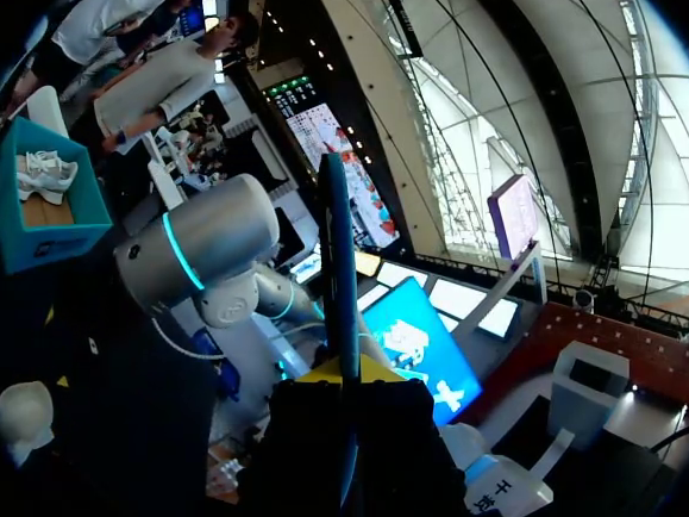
Depth-wise, of point (440, 69) and point (427, 104), the nearer is point (440, 69).
Point (396, 360) appears at a camera distance of 4.5 ft.
As the crow flies, point (251, 398) to point (427, 104) is 23.0 ft.
The image puts point (470, 455) at a depth of 1.2 ft.
In this image, the depth of point (251, 398) is roughly 7.7 ft.
Weighing point (393, 104) against point (436, 74) for camera distance, the nearer is point (436, 74).
